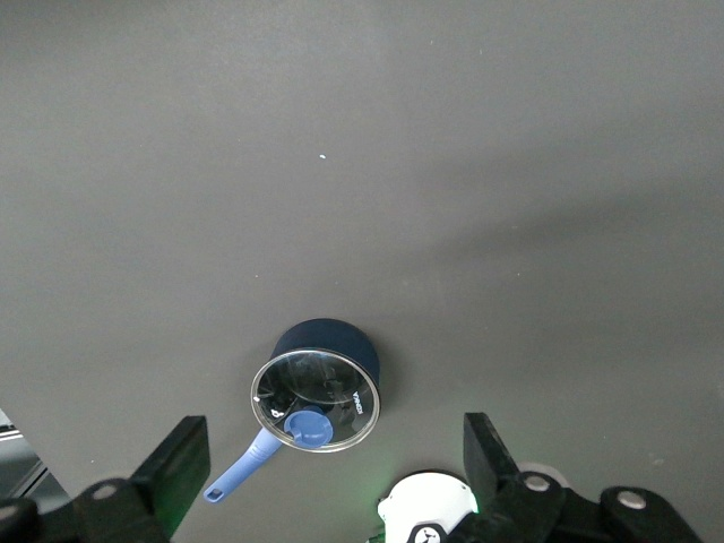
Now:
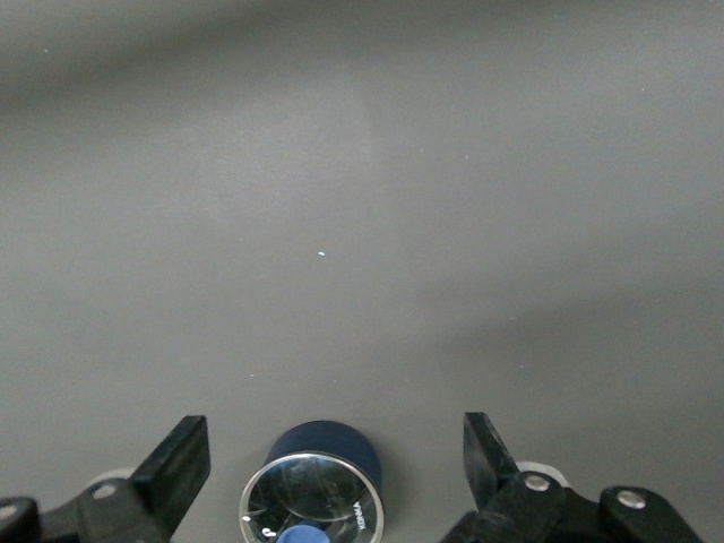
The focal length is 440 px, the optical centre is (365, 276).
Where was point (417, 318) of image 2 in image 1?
[419, 224]
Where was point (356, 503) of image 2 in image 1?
[355, 393]
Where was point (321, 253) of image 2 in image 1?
[322, 156]
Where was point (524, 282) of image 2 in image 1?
[530, 191]
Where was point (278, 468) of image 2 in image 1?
[285, 362]
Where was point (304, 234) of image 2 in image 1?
[305, 136]
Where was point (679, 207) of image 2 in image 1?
[708, 113]
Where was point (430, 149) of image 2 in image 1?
[441, 41]
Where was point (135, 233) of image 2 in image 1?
[129, 132]
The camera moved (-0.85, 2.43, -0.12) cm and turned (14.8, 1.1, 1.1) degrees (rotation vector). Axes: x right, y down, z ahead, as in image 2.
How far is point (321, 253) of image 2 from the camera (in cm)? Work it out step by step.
Same point in image 1: (322, 156)
Lens distortion: small
With the camera's turn undone = (322, 156) rotated by (-14.8, -1.1, -1.1) degrees = (314, 273)
Shift in y = 273 - 253 = 20 px
Pixels from centre = 273 - 276 = -3 px
Depth = (focal length * move down - pixels from centre * move ahead) / shift = (440 * 2.43 - (-3) * (-0.12)) / 20 = (1069.2 - 0.36) / 20 = 1068.84 / 20 = 53.4 cm
